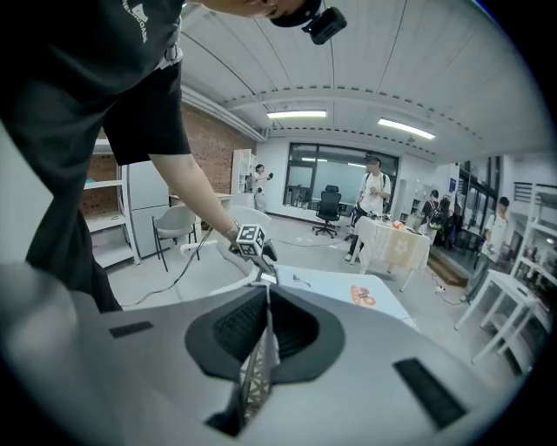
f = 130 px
Input: Please report the distance between the lens and the brick wall. It may not be in the frame, in which case answer "None".
Output: approximately 2474 mm
Input: please estimate depth for point (177, 171)
Output: approximately 252 mm
Input: Locate an office chair and estimate the distance from the camera (mm). It may not be in the frame, in which case answer "None".
Output: (329, 207), 3127 mm
